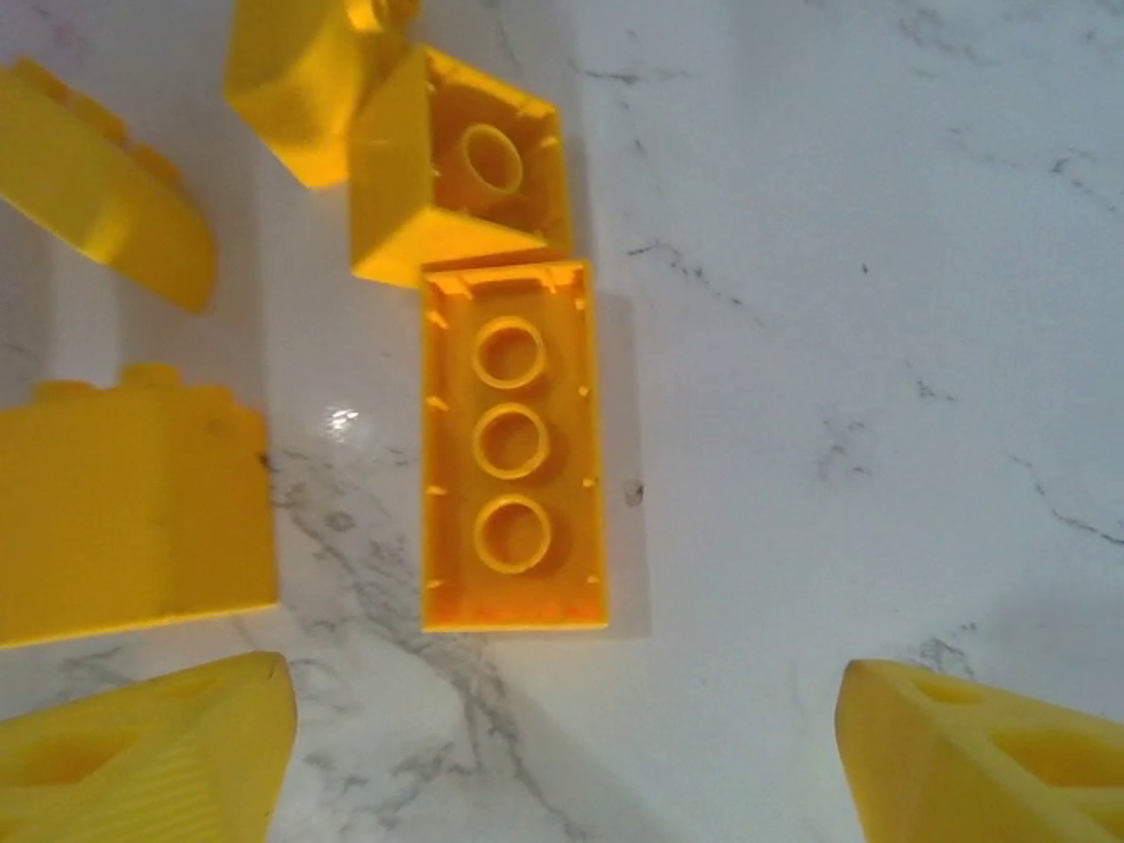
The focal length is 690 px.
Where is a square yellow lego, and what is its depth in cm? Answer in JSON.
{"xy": [137, 517], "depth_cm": 10.6}
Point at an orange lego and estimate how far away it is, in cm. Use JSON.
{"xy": [513, 443], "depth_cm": 12.2}
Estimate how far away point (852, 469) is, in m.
0.124
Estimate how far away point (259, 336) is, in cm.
14.4
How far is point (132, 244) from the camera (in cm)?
12.4
